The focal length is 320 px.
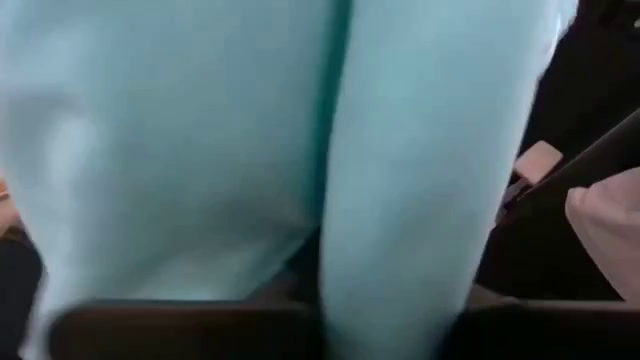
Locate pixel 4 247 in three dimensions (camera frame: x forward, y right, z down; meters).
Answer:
(0.358, -0.356, 0.072)

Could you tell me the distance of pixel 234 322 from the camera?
3.5 cm

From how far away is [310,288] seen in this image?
6.5 centimetres

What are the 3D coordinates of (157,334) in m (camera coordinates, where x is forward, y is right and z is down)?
(0.036, -0.018, 0.017)

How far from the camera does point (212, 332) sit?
0.116 ft

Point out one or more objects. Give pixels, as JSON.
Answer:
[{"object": "turquoise garment", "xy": [400, 249]}]

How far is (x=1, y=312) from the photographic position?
0.332 metres

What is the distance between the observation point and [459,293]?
0.060 m

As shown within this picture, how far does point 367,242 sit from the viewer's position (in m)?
0.061

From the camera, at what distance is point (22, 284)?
34.9cm

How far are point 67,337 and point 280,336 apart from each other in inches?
0.95

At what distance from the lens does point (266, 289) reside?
6.3cm
